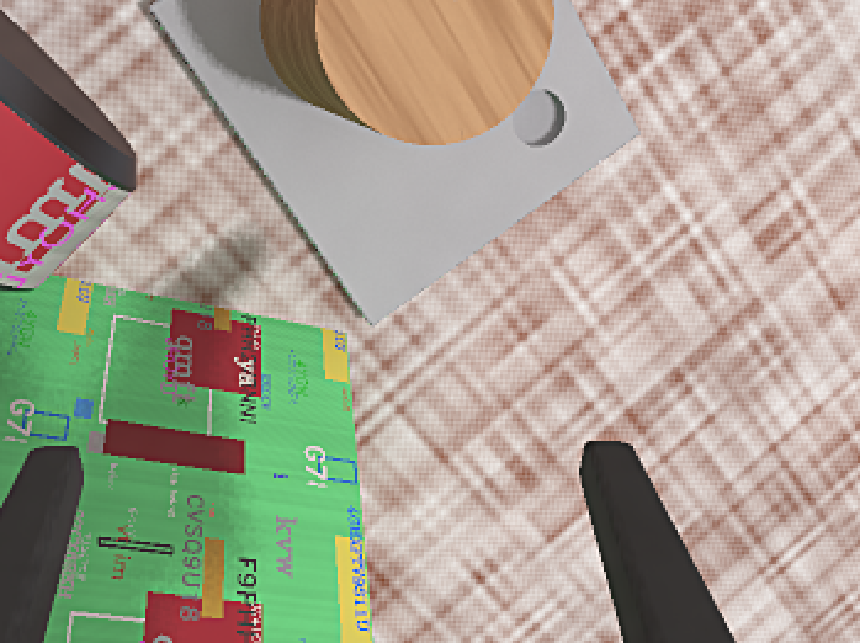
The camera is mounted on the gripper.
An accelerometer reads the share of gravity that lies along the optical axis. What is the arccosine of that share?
25 degrees.
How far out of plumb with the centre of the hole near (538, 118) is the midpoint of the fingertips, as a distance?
84 mm.
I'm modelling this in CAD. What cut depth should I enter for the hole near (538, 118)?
5 mm.
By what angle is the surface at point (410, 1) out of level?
0 degrees.
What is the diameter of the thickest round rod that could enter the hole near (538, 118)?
14 mm.
